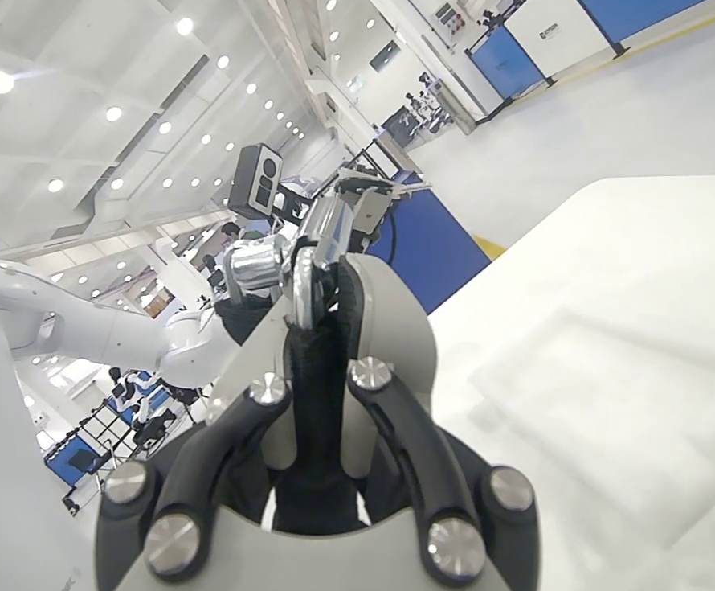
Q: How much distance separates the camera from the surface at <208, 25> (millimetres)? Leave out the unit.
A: 4844
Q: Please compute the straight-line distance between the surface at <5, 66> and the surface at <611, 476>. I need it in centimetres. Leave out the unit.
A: 492.7
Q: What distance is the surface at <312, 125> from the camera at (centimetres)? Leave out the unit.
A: 686.3
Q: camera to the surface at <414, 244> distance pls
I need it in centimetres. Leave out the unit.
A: 174.3
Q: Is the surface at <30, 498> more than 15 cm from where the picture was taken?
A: Yes
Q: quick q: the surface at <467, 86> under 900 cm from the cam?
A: Yes
